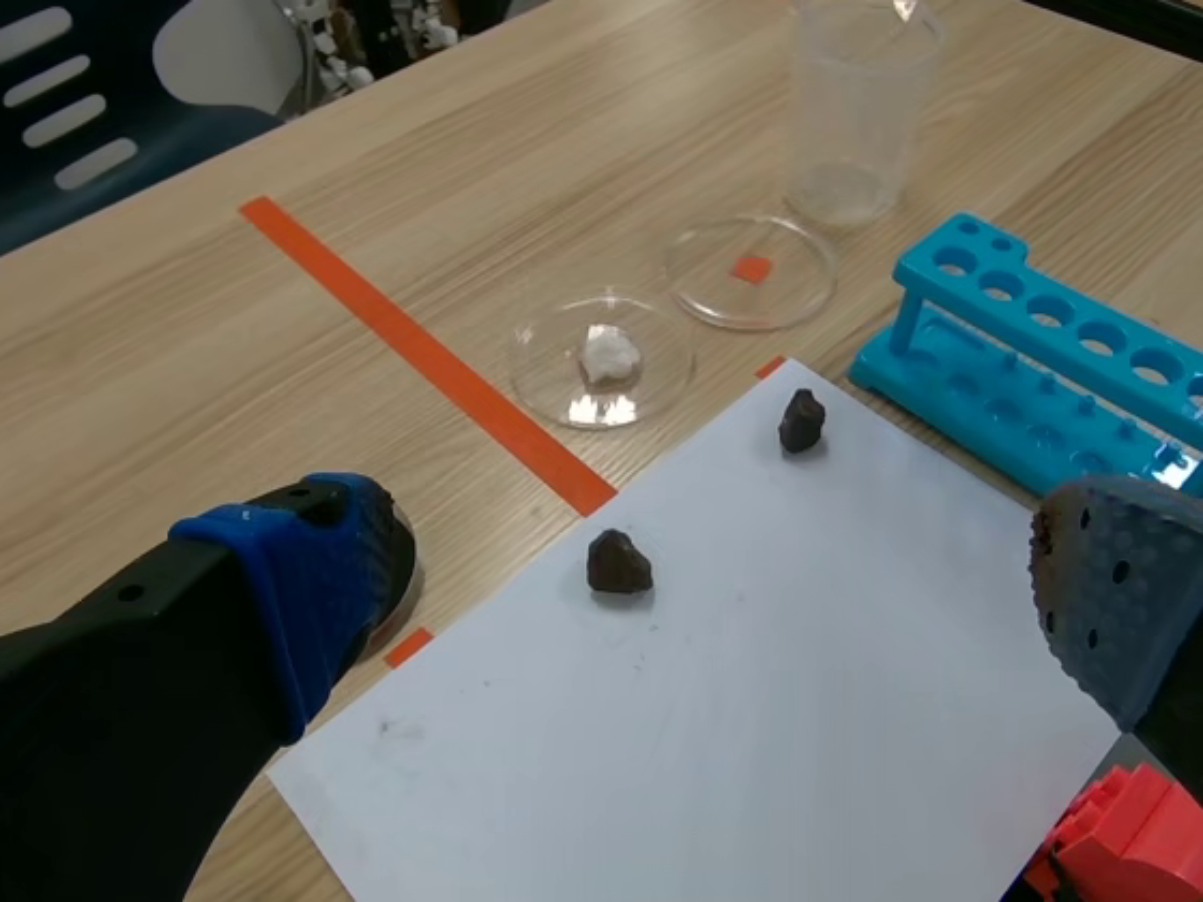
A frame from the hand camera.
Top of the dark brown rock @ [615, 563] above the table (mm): 22
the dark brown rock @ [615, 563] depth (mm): 340
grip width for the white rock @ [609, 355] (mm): 30
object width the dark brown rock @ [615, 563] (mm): 25
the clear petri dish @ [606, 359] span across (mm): 93
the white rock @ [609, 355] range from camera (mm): 417
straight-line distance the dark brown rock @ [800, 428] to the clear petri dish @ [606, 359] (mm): 102
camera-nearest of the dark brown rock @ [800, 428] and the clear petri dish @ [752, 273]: dark brown rock
